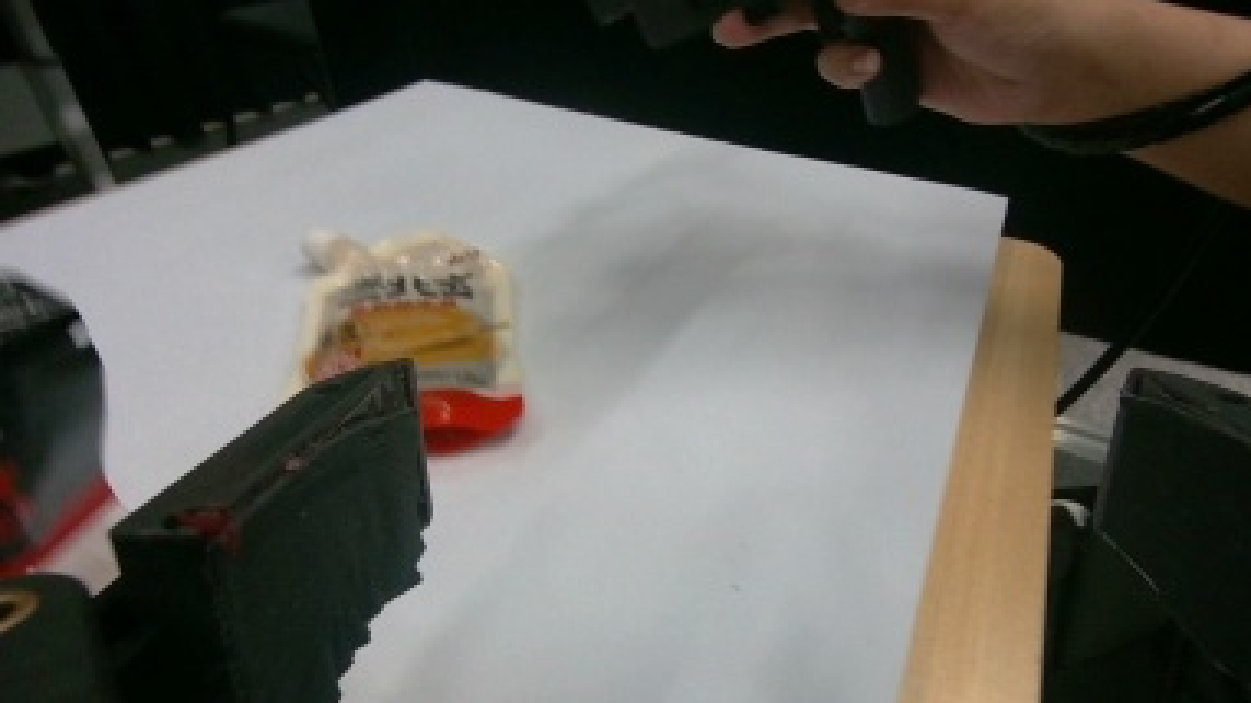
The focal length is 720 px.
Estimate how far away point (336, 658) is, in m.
0.07
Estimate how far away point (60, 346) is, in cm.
9.6
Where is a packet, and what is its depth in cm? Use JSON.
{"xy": [408, 300], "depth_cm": 32.3}
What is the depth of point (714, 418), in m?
0.30
